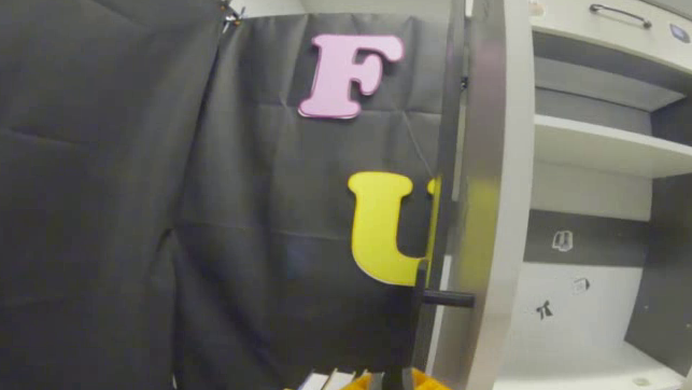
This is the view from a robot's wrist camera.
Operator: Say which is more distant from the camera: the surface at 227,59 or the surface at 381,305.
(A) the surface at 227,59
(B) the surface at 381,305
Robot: A
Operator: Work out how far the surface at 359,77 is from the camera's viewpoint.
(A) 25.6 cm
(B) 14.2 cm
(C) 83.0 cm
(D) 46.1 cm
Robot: C
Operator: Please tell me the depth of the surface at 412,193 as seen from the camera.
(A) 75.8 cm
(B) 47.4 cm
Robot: A
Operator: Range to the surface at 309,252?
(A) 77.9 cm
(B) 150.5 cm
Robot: A
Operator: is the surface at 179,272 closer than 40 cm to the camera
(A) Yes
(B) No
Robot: B
